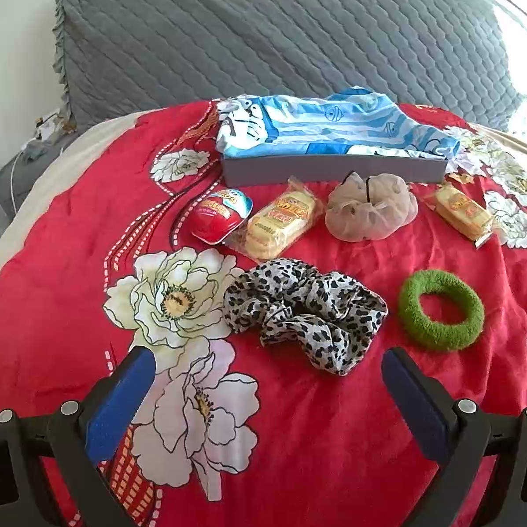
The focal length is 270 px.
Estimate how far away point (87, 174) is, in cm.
31.8
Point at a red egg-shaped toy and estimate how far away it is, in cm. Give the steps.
Location: (221, 217)
Endpoints: (194, 235), (243, 193)
Size in the image = sqrt((243 - 194)**2 + (235 - 193)**2) = 65 px
Actual size ~ 6.1 cm
Depth = focal length * actual size / size in the image = 270 * 6.1 / 65 = 25.3 cm
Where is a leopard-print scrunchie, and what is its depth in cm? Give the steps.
Location: (304, 311)
Endpoints: (232, 281), (373, 338)
Size in the image = sqrt((373 - 232)**2 + (338 - 281)**2) = 152 px
Actual size ~ 10.5 cm
Depth = focal length * actual size / size in the image = 270 * 10.5 / 152 = 18.7 cm
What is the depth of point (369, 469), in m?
0.121
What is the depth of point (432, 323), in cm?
16.3
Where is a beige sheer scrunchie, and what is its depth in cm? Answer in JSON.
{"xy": [372, 208], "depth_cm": 22.4}
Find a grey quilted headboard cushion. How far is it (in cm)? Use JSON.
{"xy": [297, 43], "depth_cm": 50.7}
